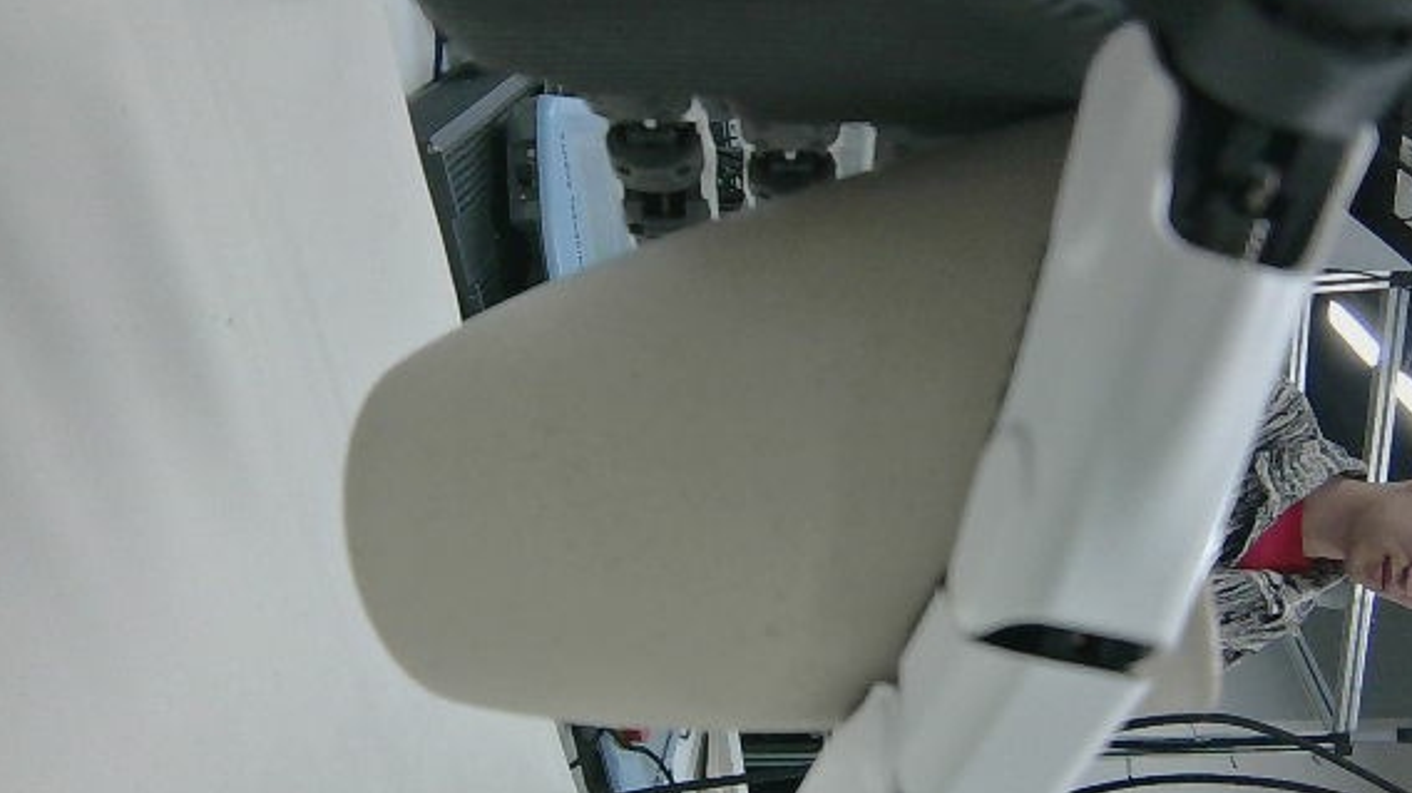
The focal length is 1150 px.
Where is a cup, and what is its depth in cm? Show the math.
Location: (687, 481)
Edge pixels: (676, 236), (832, 721)
Size in the image = sqrt((832 - 676)^2 + (721 - 236)^2) = 509 px
True size: about 5.3 cm
Depth = focal length * true size / size in the image = 1150 * 5.3 / 509 = 12.0 cm
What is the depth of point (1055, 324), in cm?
8.2
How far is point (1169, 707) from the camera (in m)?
0.117
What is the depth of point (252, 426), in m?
0.372
